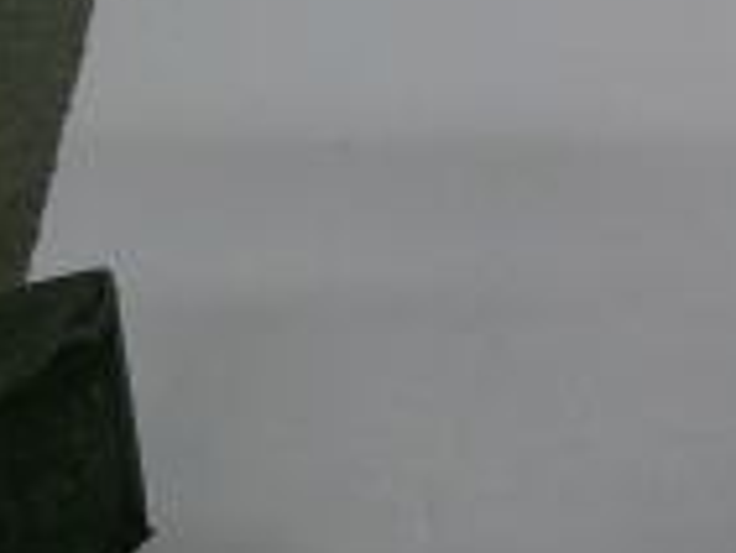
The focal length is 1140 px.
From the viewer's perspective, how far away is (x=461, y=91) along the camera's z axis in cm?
17.3

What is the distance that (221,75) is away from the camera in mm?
180

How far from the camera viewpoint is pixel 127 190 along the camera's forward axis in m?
0.169

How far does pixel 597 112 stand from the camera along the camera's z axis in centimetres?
16.8

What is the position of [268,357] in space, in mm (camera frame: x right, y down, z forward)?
(-12, 10, 151)

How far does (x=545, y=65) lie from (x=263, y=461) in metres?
0.075

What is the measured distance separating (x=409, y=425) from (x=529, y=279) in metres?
0.027

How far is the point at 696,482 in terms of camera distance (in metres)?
0.133

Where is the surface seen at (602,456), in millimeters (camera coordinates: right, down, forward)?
(29, 22, 137)

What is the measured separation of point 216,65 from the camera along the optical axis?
0.181m

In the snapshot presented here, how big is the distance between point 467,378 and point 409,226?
0.026 m

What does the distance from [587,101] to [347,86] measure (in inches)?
1.44

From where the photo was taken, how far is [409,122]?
0.560 feet

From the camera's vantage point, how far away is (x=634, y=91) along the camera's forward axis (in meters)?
0.169

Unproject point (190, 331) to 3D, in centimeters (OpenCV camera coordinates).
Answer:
(-2.2, 0.7, 15.5)

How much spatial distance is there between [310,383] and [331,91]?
1.96 inches

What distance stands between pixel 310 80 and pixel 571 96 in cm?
4.0

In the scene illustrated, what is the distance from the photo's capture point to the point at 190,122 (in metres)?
0.176
